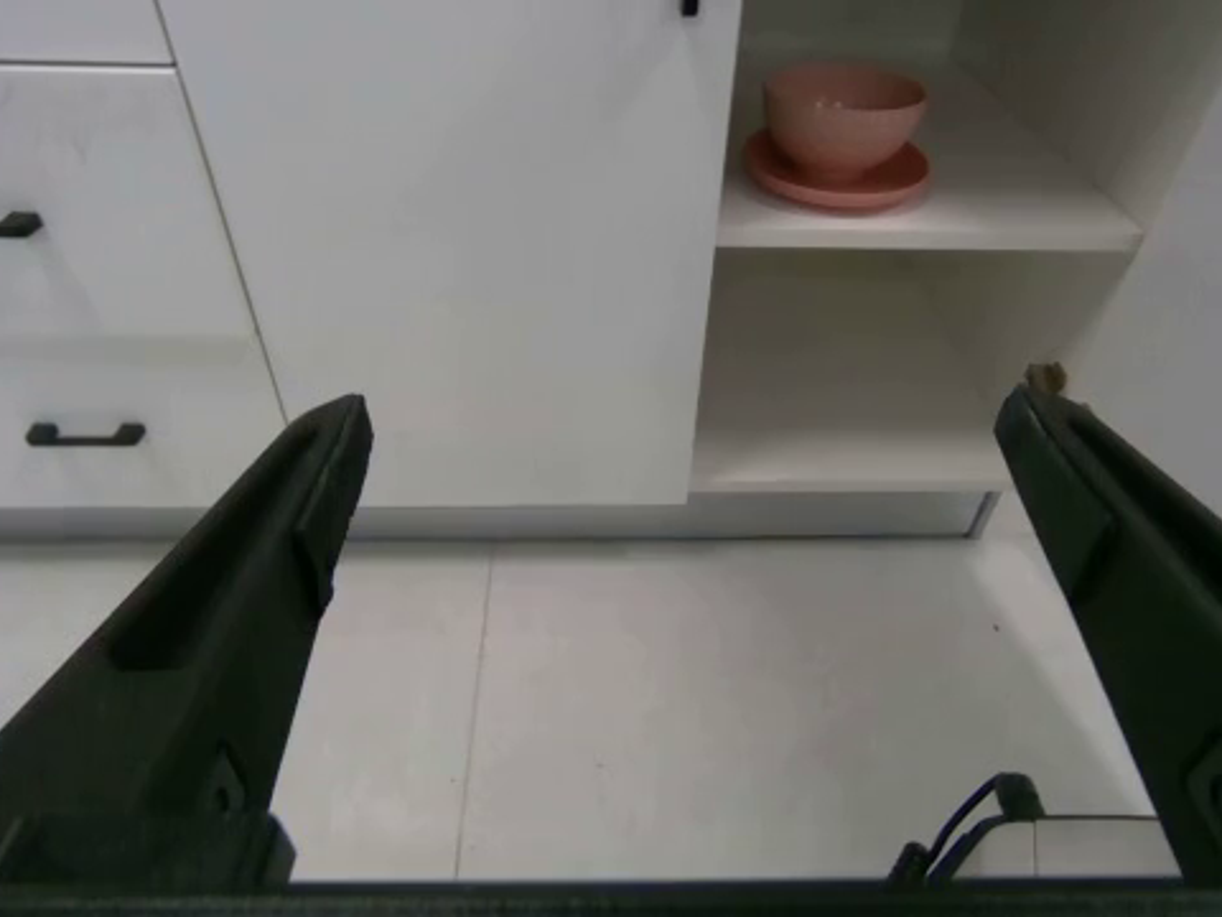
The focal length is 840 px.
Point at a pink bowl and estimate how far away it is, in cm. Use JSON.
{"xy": [846, 126], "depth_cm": 70.2}
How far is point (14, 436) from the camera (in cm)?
78.6
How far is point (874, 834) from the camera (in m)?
0.735
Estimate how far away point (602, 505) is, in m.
0.865
